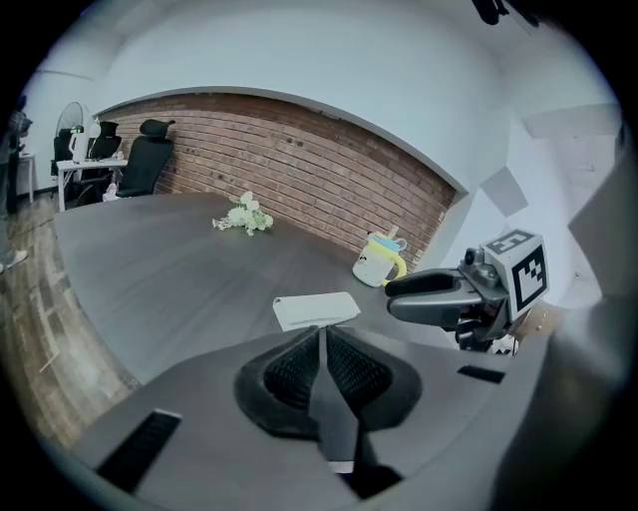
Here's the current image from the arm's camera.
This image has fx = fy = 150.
Question: Could you tell me whether the case would fit into a gap 9.2 cm wide?
Answer: Yes.

Question: Camera distance of the case (centimeters)?
Answer: The camera sees the case at a depth of 24.1 cm.

